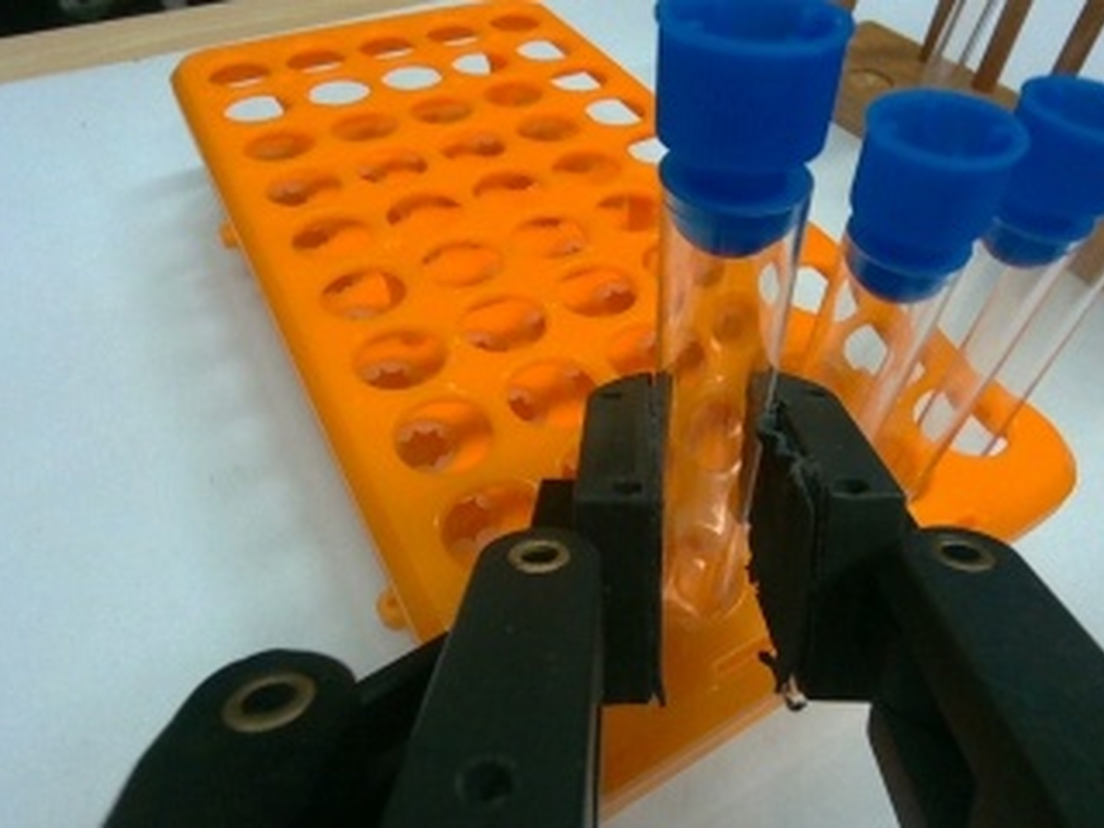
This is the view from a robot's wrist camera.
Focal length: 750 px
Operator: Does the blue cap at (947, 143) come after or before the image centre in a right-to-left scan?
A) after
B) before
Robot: B
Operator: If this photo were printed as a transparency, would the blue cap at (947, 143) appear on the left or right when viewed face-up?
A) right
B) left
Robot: A
